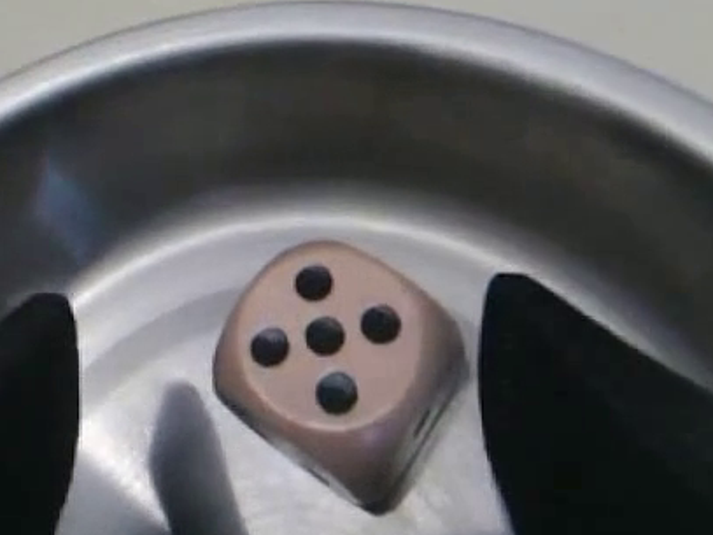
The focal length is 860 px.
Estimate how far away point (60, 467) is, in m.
0.110
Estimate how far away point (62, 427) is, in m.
0.110
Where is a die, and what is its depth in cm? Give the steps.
Location: (340, 365)
Edge pixels: (282, 449), (403, 277)
Size in pixels = √((403 - 282)² + (449 - 277)²) = 210 px
Actual size ≈ 3.0 cm
Distance = focal length · actual size / size in pixels = 860 · 3.0 / 210 = 12.3 cm
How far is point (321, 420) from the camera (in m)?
0.119
